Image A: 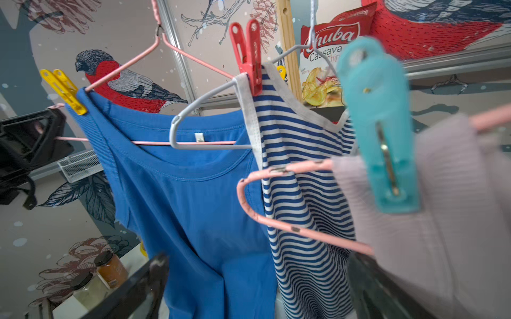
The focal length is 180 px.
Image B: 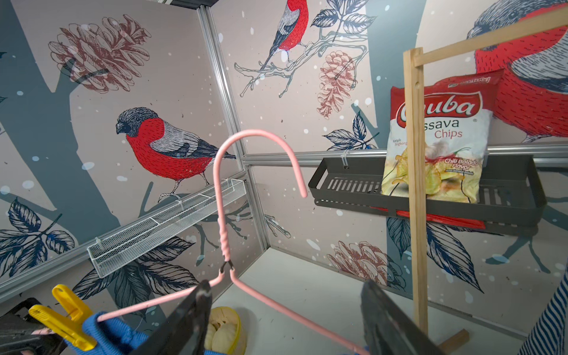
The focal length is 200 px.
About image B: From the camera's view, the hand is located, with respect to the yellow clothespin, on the right.
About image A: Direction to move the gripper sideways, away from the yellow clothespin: right.
